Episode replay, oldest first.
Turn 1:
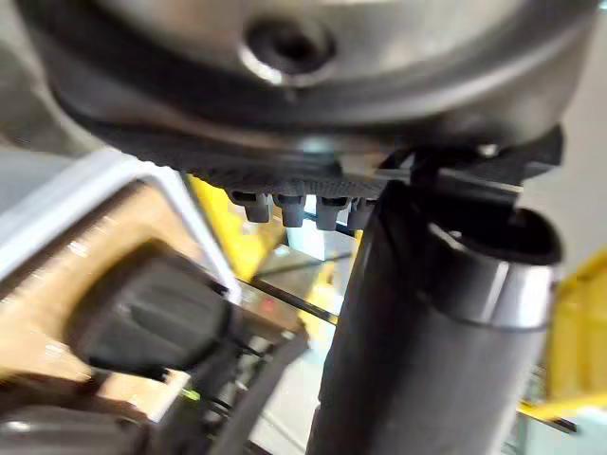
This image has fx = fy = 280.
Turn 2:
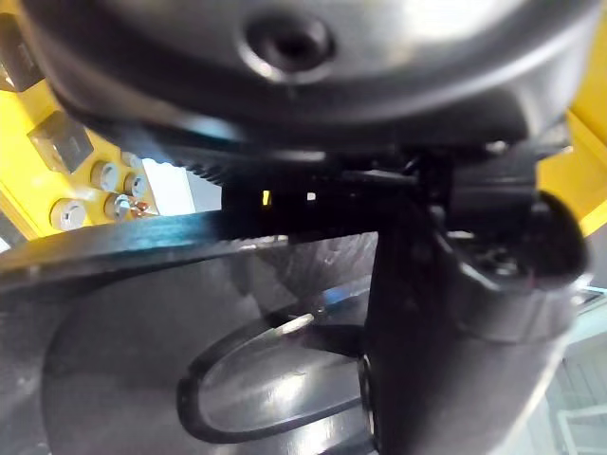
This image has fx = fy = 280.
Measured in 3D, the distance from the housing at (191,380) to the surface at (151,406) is 1.3 centimeters.
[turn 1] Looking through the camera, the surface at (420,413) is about 6.2 centimeters away.
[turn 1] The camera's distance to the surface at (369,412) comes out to 6.8 centimeters.
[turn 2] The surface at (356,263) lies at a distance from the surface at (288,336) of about 3.3 centimeters.
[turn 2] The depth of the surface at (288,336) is 9.4 centimeters.
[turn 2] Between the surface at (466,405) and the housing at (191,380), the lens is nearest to the surface at (466,405).
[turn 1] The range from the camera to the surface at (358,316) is 6.9 centimeters.
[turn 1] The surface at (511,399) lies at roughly 6.0 centimeters from the camera.
